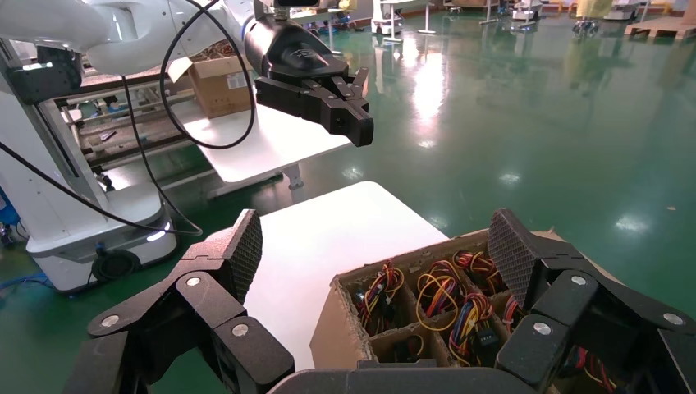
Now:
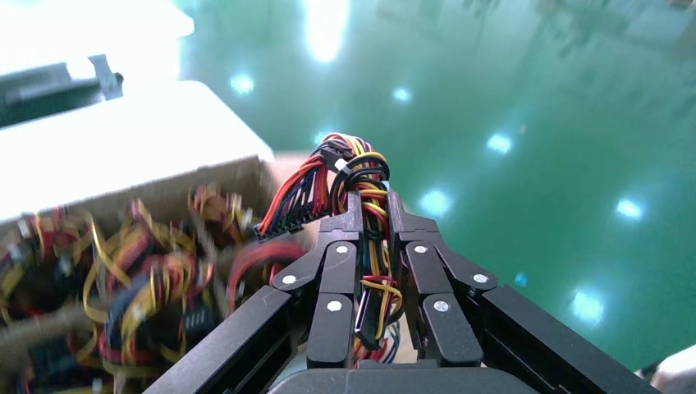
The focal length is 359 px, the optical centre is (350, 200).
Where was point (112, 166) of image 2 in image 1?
[328, 241]
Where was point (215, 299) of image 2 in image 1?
[494, 326]
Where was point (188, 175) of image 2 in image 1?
[449, 241]
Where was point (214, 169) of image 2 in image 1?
[464, 238]
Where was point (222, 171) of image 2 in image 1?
[469, 239]
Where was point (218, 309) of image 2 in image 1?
[499, 331]
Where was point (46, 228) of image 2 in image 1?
[390, 272]
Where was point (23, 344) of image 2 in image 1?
[391, 340]
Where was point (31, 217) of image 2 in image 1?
[374, 265]
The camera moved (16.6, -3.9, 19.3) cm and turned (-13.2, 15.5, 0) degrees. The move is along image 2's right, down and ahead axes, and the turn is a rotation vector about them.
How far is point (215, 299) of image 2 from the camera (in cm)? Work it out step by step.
Match in image 1: (494, 326)
Lens distortion: small
With the camera's turn undone = (494, 326) rotated by (13.2, -15.5, 0) degrees = (385, 233)
Shift in x = 385 − 215 = 170 px
Pixels from centre = 385 − 350 = 35 px
Depth = (focal length × move right − pixels from centre × move ahead) ÷ shift = (359 × 16.6 − 35 × 19.3) ÷ 170 = (5959.4 − 675.5) ÷ 170 = 5283.9 ÷ 170 = 31.1 cm
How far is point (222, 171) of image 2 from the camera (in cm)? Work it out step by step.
Match in image 1: (469, 239)
Lens distortion: small
With the camera's turn undone = (469, 239) rotated by (13.2, -15.5, 0) degrees = (368, 156)
Shift in x = 368 − 222 = 146 px
Pixels from centre = 368 − 350 = 18 px
Depth = (focal length × move right − pixels from centre × move ahead) ÷ shift = (359 × 16.6 − 18 × 19.3) ÷ 146 = (5959.4 − 347.4) ÷ 146 = 5612 ÷ 146 = 38.4 cm
